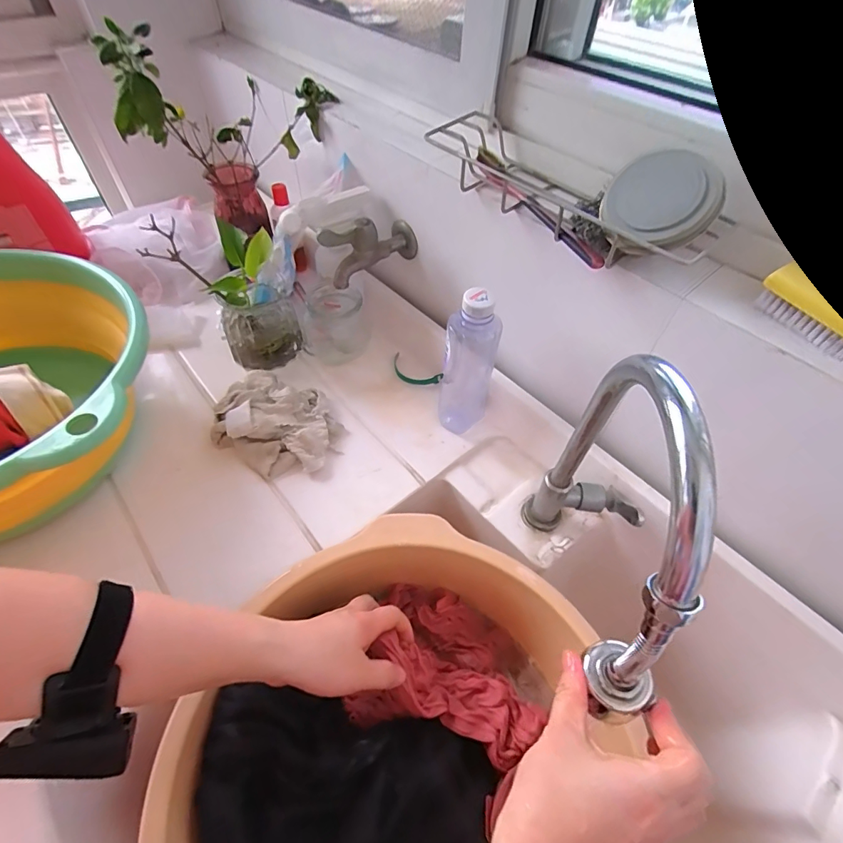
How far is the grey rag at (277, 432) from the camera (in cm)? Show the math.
Edges: (225, 392), (327, 464)
Actual span ≈ 14.8 cm
Apparent span = sqrt((327 - 225)^2 + (464 - 392)^2) = 125 px
Focal length ≈ 450 px
Depth = focal length * actual span / apparent span = 450 * 14.8 / 125 = 53.3 cm
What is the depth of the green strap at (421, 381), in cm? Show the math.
Edges: (393, 361), (440, 382)
Actual span ≈ 7.1 cm
Apparent span = sqrt((440 - 393)^2 + (382 - 361)^2) = 51 px
Depth = focal length * actual span / apparent span = 450 * 7.1 / 51 = 62.6 cm
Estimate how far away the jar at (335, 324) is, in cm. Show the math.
Edges: (330, 285), (330, 364)
Actual span ≈ 10.7 cm
Apparent span = 364 - 285 = 79 px
Depth = focal length * actual span / apparent span = 450 * 10.7 / 79 = 60.9 cm
